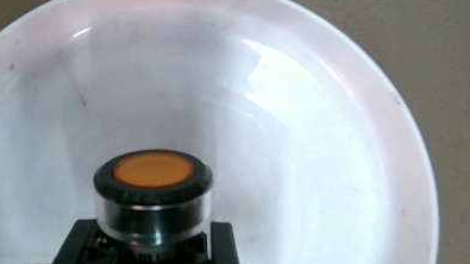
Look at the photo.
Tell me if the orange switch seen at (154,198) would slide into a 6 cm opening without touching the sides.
yes
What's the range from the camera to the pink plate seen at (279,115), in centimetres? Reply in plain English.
Roughly 16.1 cm.
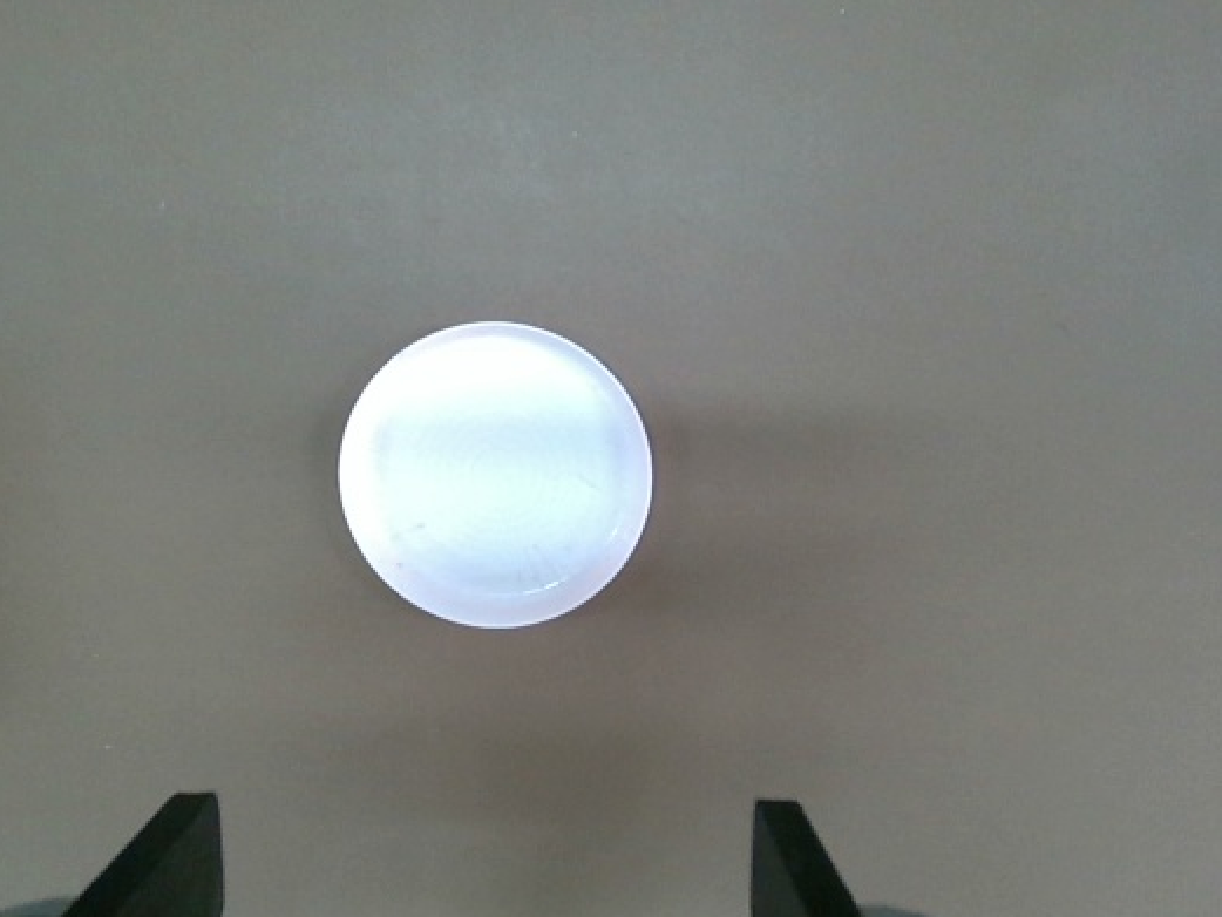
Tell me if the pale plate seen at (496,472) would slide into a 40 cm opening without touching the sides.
yes
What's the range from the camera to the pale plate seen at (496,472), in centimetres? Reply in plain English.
Roughly 54.4 cm.
